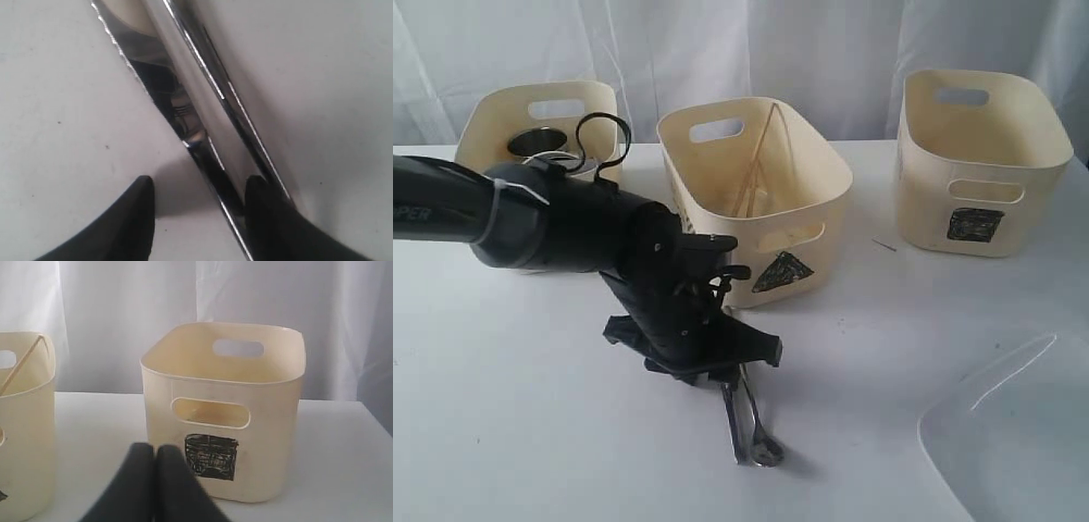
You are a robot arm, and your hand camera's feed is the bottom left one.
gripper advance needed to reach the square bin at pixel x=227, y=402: 28.8 cm
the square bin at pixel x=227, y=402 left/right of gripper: Right
